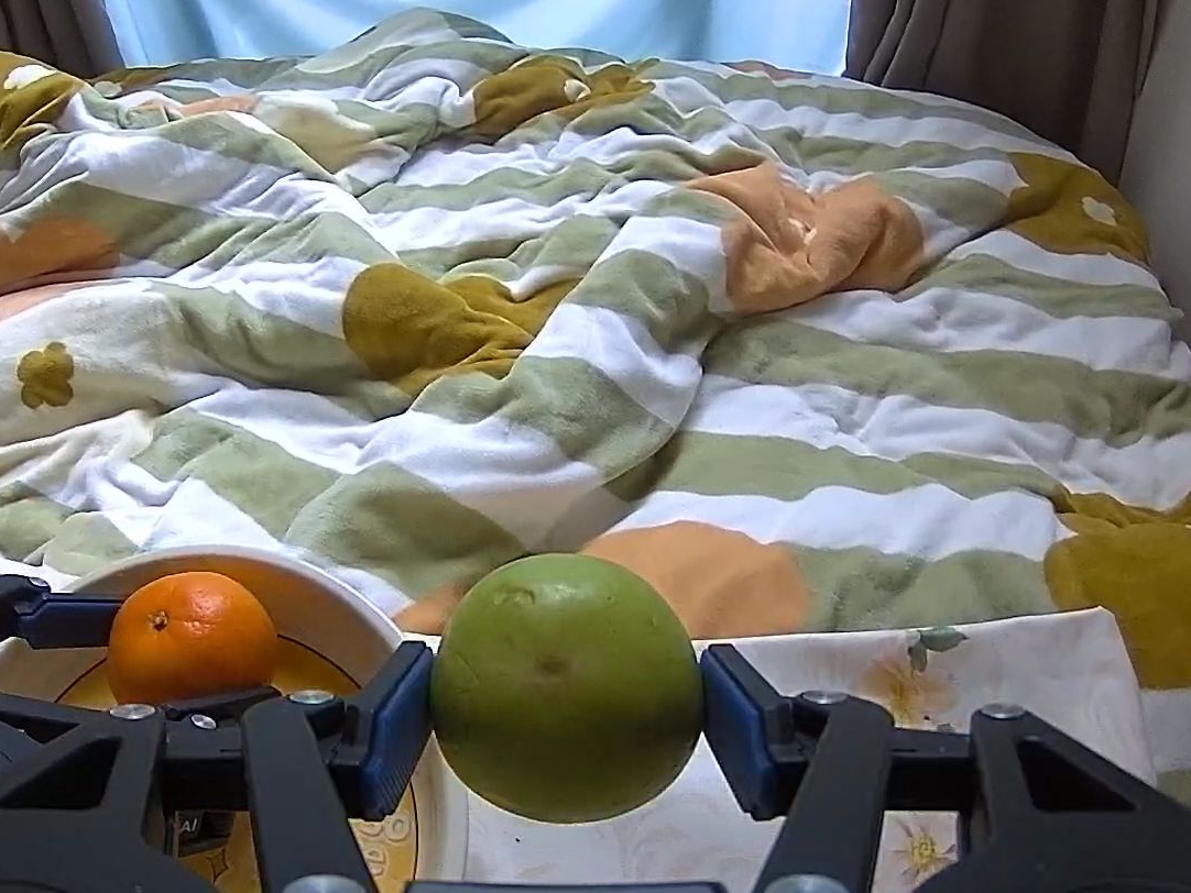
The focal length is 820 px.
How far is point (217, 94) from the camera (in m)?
1.01
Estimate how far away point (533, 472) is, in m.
0.49
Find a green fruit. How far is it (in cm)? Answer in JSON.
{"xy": [565, 694], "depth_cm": 11.5}
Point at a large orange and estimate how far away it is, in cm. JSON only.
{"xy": [193, 635], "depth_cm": 22.8}
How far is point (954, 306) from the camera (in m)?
0.65
